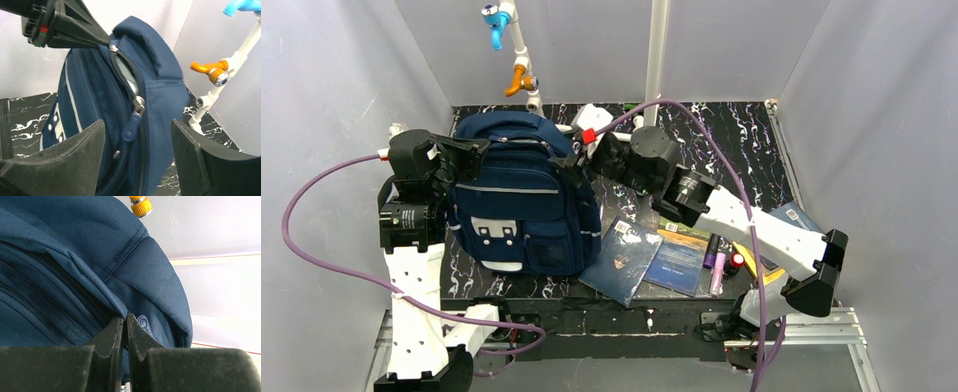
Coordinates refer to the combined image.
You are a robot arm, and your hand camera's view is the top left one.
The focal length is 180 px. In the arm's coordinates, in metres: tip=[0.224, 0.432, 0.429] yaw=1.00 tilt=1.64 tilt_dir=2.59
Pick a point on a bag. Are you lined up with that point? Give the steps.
Bag: pixel (159, 98)
Going straight down, the gripper lands at: (120, 157)
Error right in the image ≈ 0.030 m
Error up in the image ≈ 0.037 m
Image right, in the arm's axes = (cos(yaw), sin(yaw)) = (cos(1.00), sin(1.00)) = (0.540, 0.841)
Image up, in the arm's axes = (-sin(yaw), cos(yaw)) = (-0.841, 0.540)
Move = error right × image right + error up × image up = 0.030 × (0.540, 0.841) + 0.037 × (-0.841, 0.540) = (-0.015, 0.045) m
New position = tip + move = (0.224, 0.432) + (-0.015, 0.045) = (0.209, 0.477) m
Distance to move = √((-0.015)² + 0.045²) = 0.047 m
Lined up (within 0.02 m)? 0.047 ≥ 0.02, so no
